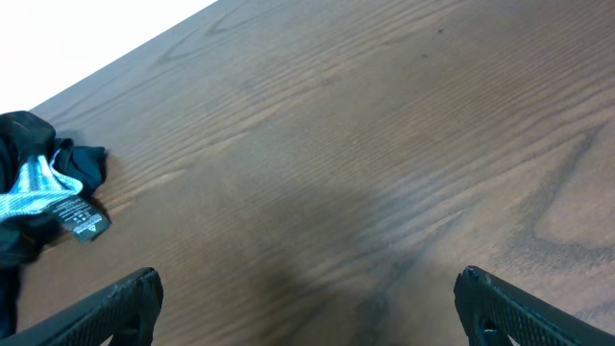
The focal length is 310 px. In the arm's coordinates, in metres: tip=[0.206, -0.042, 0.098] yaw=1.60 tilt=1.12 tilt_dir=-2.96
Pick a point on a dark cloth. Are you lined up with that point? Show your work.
Dark cloth: at (29, 138)
Where the gripper would land if lowered vertically: (365, 339)
Offset right in the picture ≈ -0.318 m
Offset up in the picture ≈ 0.186 m
Picture right, in the arm's axes = (cos(yaw), sin(yaw)) = (cos(1.60), sin(1.60)) = (-0.029, 1.000)
Picture up, in the arm's axes = (-sin(yaw), cos(yaw)) = (-1.000, -0.029)
Move = offset right * picture right + offset up * picture up = -0.318 * (-0.029, 1.000) + 0.186 * (-1.000, -0.029) = (-0.177, -0.323) m
Goal = tip + move = (0.206, -0.042) + (-0.177, -0.323) = (0.029, -0.365) m
Distance to move = sqrt((-0.177)^2 + (-0.323)^2) = 0.368 m
Lined up (within 0.02 m)? 0.368 >= 0.02, so no
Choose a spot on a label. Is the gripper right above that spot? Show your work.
Label: at (82, 219)
Where the gripper would land if lowered vertically: (365, 339)
Offset right in the picture ≈ -0.249 m
Offset up in the picture ≈ 0.105 m
Picture right, in the arm's axes = (cos(yaw), sin(yaw)) = (cos(1.60), sin(1.60)) = (-0.029, 1.000)
Picture up, in the arm's axes = (-sin(yaw), cos(yaw)) = (-1.000, -0.029)
Move = offset right * picture right + offset up * picture up = -0.249 * (-0.029, 1.000) + 0.105 * (-1.000, -0.029) = (-0.098, -0.252) m
Goal = tip + move = (0.206, -0.042) + (-0.098, -0.252) = (0.108, -0.294) m
Distance to move = sqrt((-0.098)^2 + (-0.252)^2) = 0.270 m
Lined up (within 0.02 m)? 0.270 >= 0.02, so no
